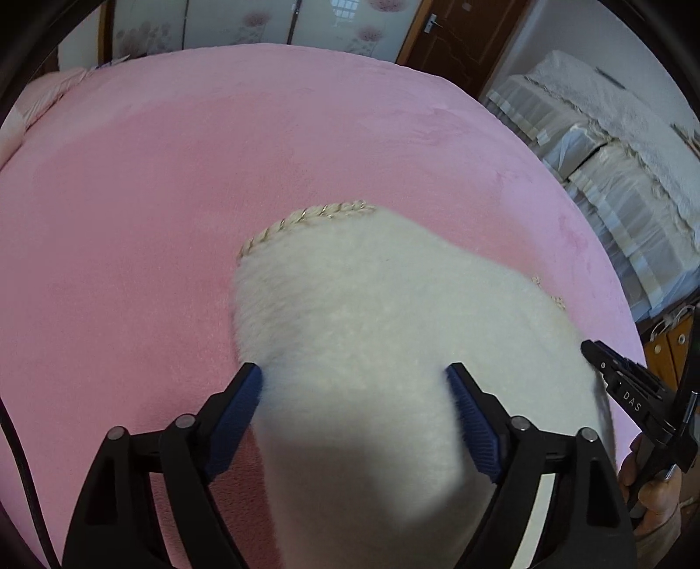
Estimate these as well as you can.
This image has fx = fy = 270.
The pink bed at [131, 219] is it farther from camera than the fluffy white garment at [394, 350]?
Yep
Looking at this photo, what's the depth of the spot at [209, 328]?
147 millimeters
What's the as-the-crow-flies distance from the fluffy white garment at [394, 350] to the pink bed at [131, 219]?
224 millimeters
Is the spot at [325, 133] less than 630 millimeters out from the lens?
Yep
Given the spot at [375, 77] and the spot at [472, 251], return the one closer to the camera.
The spot at [472, 251]
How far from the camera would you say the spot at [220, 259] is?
170 millimeters
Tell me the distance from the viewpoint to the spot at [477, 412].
83 millimeters
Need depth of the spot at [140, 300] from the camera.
137 millimeters
